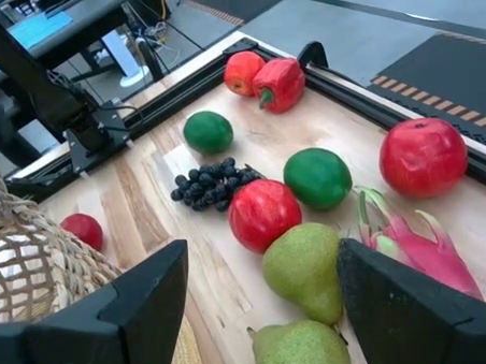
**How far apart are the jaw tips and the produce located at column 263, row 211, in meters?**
0.255

